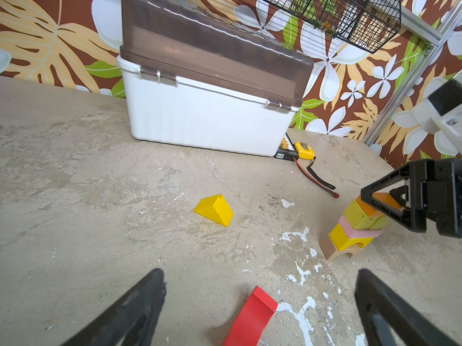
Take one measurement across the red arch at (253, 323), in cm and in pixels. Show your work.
Actual size ≈ 3.1 cm
Edge pixels: (238, 315), (264, 329)
Size in pixels = sqrt((264 - 238)^2 + (329 - 315)^2) = 30 px
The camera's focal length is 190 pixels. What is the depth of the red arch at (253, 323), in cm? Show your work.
Depth = focal length * actual size / size in pixels = 190 * 3.1 / 30 = 19.6 cm
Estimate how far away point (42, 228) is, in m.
0.218
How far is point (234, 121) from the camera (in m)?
0.391
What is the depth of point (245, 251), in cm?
27.9
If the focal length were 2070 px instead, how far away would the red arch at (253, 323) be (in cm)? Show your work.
Depth = focal length * actual size / size in pixels = 2070 * 3.1 / 30 = 213.9 cm
